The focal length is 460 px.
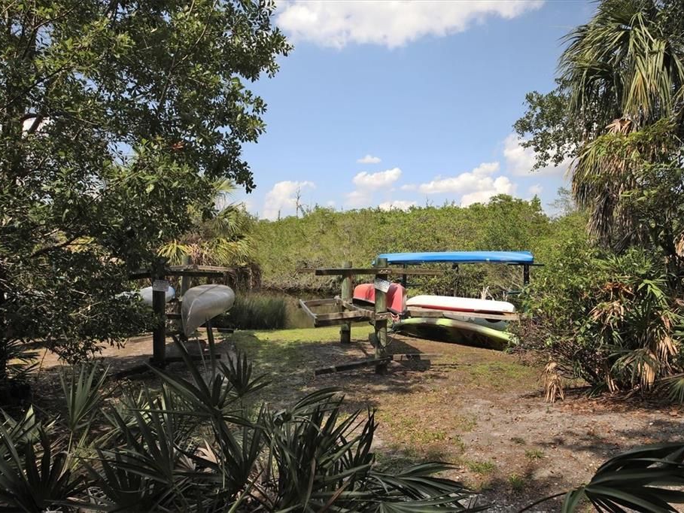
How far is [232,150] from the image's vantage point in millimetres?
5490

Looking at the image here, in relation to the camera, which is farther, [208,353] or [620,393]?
[208,353]

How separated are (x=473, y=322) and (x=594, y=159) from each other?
4.12 m

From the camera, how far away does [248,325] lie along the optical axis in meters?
13.6

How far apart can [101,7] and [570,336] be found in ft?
21.7

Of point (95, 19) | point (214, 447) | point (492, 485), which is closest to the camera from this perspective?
point (214, 447)

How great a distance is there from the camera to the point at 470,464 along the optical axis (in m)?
4.03

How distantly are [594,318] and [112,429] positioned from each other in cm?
500

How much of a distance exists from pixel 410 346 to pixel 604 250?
477 centimetres

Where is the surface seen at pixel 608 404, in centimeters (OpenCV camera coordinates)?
(306, 170, 531)

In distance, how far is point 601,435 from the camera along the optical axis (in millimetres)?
4458

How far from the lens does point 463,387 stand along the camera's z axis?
6504 millimetres

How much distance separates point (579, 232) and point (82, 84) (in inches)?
249

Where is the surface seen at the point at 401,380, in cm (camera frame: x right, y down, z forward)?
(90, 187, 700)

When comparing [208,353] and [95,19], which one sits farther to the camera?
[208,353]

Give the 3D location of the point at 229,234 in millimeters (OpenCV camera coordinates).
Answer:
(-3739, -735, 15469)

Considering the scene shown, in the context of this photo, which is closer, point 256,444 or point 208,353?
point 256,444

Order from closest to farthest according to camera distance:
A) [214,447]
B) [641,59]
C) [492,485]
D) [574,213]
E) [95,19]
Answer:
[214,447] < [492,485] < [95,19] < [641,59] < [574,213]

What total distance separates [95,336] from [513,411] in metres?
4.63

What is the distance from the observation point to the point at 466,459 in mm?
4147

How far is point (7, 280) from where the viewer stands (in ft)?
14.7

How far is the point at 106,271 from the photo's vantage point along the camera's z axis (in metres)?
4.66

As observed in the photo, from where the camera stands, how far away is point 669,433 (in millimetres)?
4420
